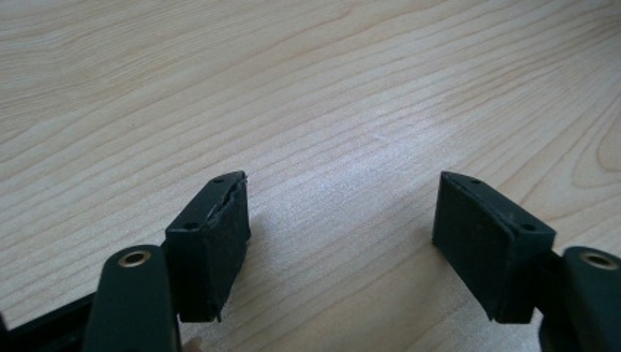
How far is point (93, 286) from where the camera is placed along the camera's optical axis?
0.097m

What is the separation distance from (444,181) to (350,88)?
70 millimetres

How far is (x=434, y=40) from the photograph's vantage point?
0.513 ft

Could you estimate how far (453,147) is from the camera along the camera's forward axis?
0.124 m

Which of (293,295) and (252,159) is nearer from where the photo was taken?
(293,295)

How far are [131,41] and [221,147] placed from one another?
0.084m

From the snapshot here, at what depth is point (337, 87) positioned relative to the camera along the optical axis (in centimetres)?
14.0

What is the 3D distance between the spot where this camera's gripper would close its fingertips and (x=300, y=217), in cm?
1.5

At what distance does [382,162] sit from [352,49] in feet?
0.214

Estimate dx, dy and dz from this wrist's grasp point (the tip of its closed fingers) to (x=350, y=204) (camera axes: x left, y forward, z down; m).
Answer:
(-0.004, -0.002, 0.002)

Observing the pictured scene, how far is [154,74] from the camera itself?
0.475 ft

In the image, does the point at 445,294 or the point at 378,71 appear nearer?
the point at 445,294

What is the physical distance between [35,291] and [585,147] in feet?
0.653

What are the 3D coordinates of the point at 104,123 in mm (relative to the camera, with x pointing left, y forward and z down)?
(85, 130, -22)

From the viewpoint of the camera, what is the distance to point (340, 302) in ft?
0.312

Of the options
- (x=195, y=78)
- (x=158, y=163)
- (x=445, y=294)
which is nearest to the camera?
(x=445, y=294)

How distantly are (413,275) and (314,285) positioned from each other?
31 mm

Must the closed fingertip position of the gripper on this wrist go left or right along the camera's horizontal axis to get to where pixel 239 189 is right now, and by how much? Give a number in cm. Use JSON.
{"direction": "left", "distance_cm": 2.8}

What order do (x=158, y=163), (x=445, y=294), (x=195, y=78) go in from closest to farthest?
1. (x=445, y=294)
2. (x=158, y=163)
3. (x=195, y=78)

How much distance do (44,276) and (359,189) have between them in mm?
105

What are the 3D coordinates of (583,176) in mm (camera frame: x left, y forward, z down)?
(-101, 117, 0)

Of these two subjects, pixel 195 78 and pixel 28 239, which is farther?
pixel 195 78

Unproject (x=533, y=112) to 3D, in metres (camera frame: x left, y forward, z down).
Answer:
(-0.094, 0.133, -0.027)

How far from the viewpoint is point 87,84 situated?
0.464ft

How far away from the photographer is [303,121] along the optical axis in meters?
0.130

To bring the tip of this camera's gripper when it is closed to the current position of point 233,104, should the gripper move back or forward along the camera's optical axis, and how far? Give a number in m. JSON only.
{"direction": "forward", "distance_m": 0.021}

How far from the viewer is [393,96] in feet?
0.451
